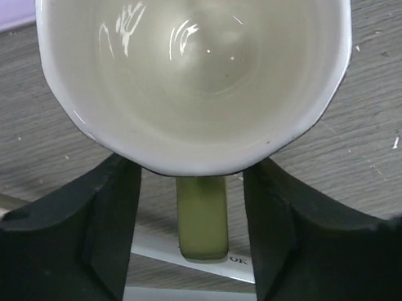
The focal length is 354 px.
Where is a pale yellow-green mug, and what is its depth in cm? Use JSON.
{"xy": [192, 36], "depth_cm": 14.0}
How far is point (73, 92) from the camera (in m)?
0.096
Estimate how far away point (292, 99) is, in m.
0.095
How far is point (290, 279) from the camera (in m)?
0.074
